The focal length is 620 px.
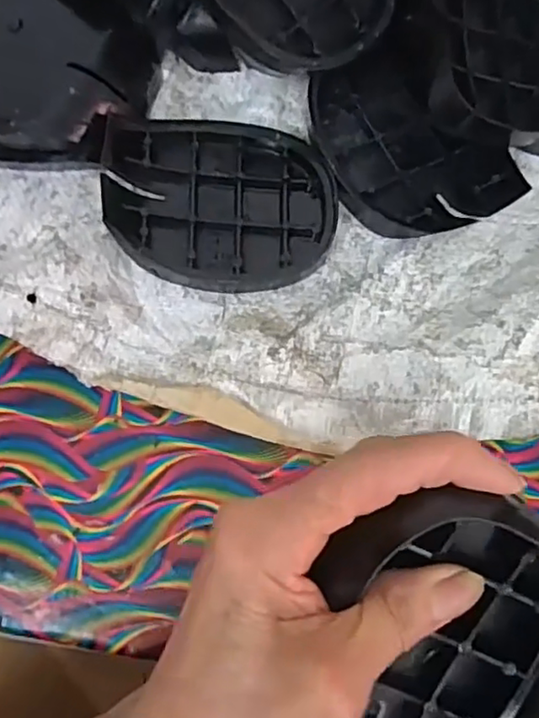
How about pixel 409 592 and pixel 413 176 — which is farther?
pixel 413 176

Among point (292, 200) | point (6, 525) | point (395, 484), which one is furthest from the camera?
point (292, 200)

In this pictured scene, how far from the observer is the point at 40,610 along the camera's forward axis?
29.8 cm

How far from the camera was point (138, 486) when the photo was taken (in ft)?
1.024

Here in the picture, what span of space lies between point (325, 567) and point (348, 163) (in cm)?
23.0

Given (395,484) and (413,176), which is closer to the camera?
(395,484)

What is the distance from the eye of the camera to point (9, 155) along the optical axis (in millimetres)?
338

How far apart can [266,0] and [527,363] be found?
213 millimetres

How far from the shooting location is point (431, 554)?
0.194 m

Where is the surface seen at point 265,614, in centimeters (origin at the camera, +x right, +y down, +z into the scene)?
(-0.1, 6.9, 17.0)

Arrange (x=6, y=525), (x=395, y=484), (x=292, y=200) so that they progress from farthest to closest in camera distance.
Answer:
(x=292, y=200) > (x=6, y=525) > (x=395, y=484)

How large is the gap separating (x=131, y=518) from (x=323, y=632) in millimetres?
158

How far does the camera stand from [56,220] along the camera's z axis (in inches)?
13.41

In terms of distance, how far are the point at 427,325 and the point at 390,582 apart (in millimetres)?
159

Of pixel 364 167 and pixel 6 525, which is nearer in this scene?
pixel 6 525

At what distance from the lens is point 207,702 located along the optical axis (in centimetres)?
16.6

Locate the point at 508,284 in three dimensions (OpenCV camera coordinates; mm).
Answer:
(123, -39, 318)

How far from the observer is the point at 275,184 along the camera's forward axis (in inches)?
13.39

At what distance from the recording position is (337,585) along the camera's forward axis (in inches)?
7.38

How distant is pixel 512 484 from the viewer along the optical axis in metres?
0.185

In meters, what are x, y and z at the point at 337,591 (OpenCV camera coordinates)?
(0.020, 0.070, 0.187)

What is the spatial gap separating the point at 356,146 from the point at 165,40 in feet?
0.394

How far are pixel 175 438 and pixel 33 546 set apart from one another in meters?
0.086
